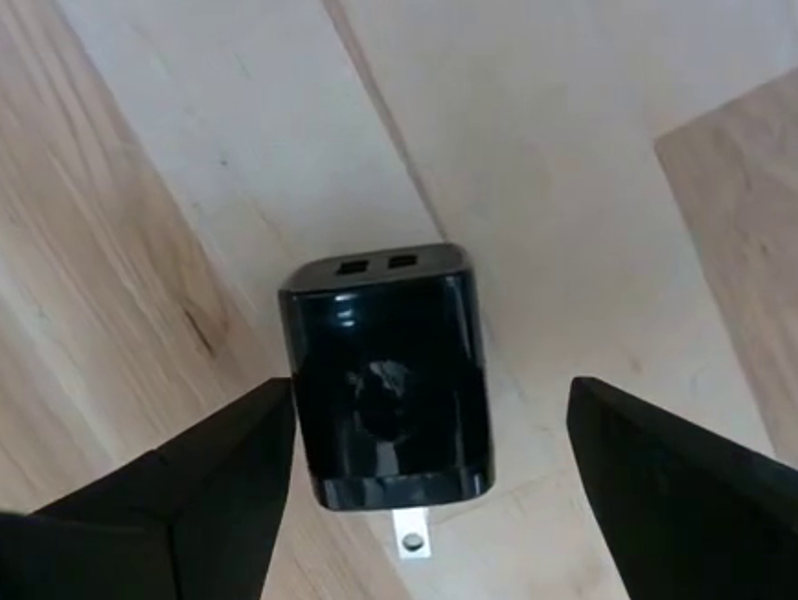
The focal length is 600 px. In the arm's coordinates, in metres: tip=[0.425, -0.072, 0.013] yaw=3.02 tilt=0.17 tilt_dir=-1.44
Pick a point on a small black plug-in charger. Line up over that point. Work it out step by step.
Small black plug-in charger: at (385, 385)
Spot straight below the gripper: (437, 406)
Gap right in the picture ≈ -0.009 m
Gap up in the picture ≈ 0.008 m
Picture right, in the arm's axes = (cos(yaw), sin(yaw)) = (cos(3.02), sin(3.02)) = (-0.993, 0.121)
Picture up, in the arm's axes = (-sin(yaw), cos(yaw)) = (-0.121, -0.993)
Move = gap right × picture right + gap up × picture up = -0.009 × (-0.993, 0.121) + 0.008 × (-0.121, -0.993) = (0.008, -0.009) m
New position = tip + move = (0.425, -0.072) + (0.008, -0.009) = (0.433, -0.081) m
Length of the move = √(0.008² + (-0.009)²) = 0.012 m
Already lined up (within 0.02 m)? 0.012 < 0.02, so yes
